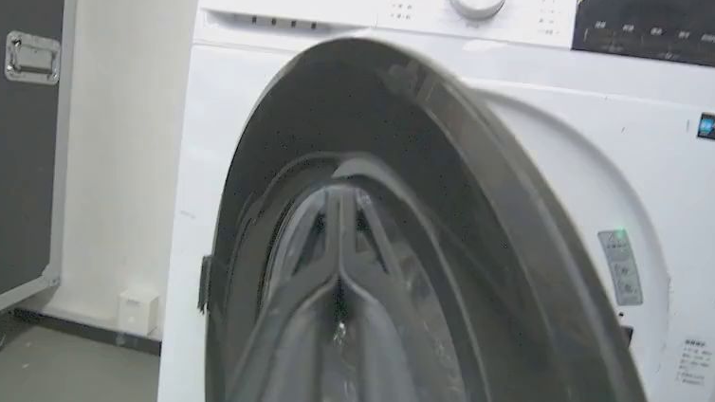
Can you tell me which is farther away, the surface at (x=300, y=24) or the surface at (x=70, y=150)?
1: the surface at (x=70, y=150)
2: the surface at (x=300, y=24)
1

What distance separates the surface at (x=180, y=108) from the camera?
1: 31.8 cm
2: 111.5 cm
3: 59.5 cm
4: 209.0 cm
2

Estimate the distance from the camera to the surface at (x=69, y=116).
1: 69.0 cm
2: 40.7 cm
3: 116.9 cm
3

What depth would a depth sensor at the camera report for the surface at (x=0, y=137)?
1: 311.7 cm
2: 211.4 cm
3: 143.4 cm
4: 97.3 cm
4

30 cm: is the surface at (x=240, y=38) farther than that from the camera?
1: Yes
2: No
1

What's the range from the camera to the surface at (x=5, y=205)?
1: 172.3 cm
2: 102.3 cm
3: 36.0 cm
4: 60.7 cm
2

